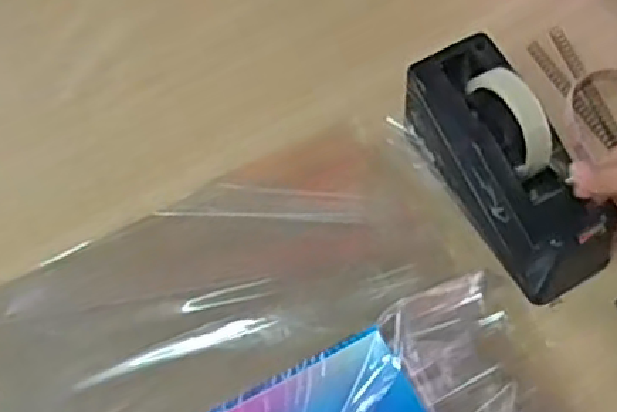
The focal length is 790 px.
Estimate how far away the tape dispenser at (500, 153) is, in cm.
62.7
